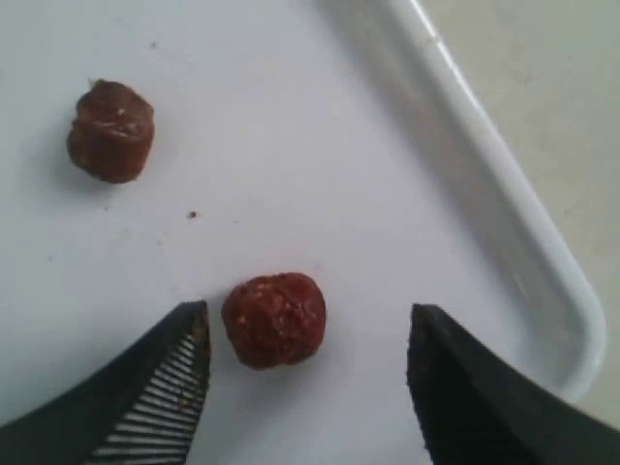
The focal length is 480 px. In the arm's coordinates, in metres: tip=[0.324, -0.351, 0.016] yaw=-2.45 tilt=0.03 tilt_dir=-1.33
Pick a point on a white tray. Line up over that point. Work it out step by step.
White tray: at (334, 152)
Where the gripper would land: (313, 313)
Error right in the image ≈ 0.007 m
Error up in the image ≈ 0.041 m
Image right, in the arm's axes = (cos(yaw), sin(yaw)) = (cos(-2.45), sin(-2.45)) = (-0.770, -0.638)
Image up, in the arm's axes = (-sin(yaw), cos(yaw)) = (0.638, -0.770)
Move = error right × image right + error up × image up = 0.007 × (-0.770, -0.638) + 0.041 × (0.638, -0.770) = (0.021, -0.036) m
Target = tip + move = (0.324, -0.351) + (0.021, -0.036) = (0.345, -0.387) m
Distance to move = √(0.021² + (-0.036)²) = 0.042 m
Lined up to begin with (within 0.02 m)? 0.042 ≥ 0.02, so no
